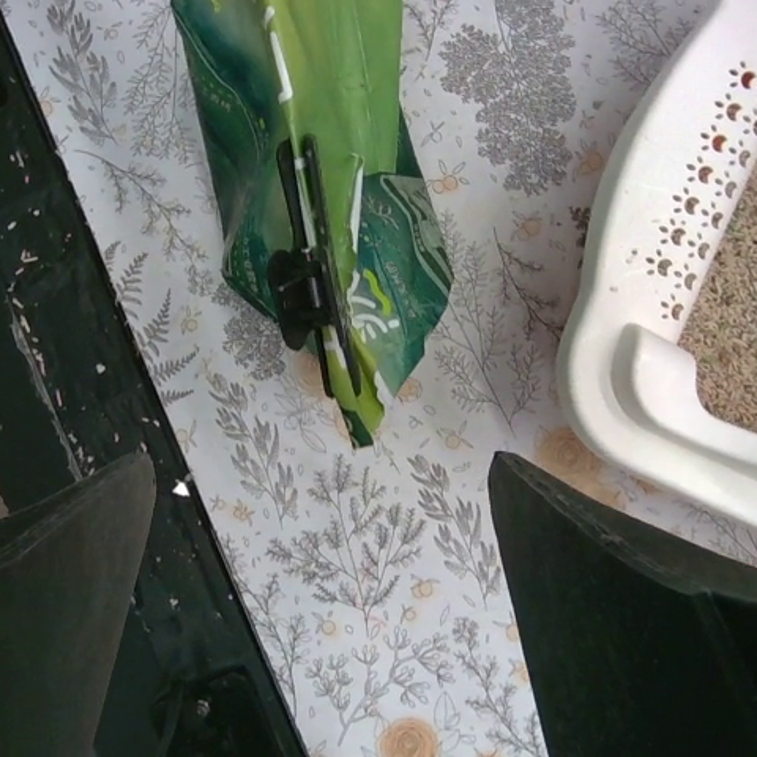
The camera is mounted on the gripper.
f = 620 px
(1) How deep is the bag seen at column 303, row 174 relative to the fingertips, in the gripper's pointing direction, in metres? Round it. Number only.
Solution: 0.12
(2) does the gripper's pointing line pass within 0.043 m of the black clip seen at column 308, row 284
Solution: Yes
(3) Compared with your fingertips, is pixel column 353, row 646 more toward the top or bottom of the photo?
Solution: Bottom
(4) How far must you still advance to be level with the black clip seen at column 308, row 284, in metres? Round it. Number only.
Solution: 0.09
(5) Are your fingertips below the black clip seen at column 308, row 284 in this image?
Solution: Yes
